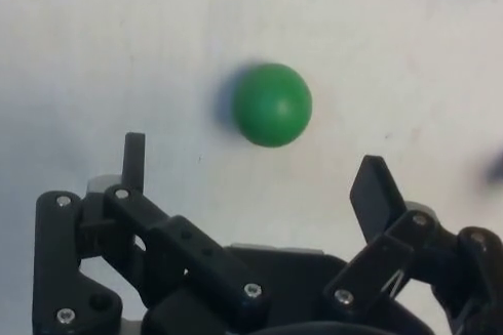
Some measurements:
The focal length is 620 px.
Operator: Any idea how wide the ball is?
Robot: I'd estimate 1.6in.
Operator: Quick one: depth of the ball?
Robot: Depth: 12.7in.
